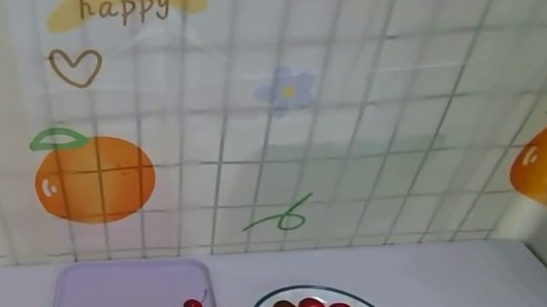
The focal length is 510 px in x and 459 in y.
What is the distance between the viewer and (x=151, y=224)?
2.294 feet

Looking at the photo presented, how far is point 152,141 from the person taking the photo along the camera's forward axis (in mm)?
614

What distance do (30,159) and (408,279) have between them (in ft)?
1.778

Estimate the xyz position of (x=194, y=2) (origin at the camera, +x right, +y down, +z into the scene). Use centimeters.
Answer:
(-8.0, -16.8, 52.7)

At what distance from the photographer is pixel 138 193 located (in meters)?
0.658

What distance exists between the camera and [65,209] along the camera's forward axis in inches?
25.35

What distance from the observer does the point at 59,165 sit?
59.4cm

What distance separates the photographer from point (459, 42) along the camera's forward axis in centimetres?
63.2

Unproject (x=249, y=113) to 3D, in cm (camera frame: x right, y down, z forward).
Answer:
(-2.9, -5.2, 61.8)

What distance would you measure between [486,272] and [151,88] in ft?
1.807

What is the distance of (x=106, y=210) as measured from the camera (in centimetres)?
65.8

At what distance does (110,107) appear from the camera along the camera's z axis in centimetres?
56.6

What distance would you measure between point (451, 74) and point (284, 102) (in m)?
0.183

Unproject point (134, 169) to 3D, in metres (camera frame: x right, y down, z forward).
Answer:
(-0.172, 0.021, 0.629)

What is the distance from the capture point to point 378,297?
0.720 m

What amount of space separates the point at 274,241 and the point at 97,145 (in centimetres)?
32.3
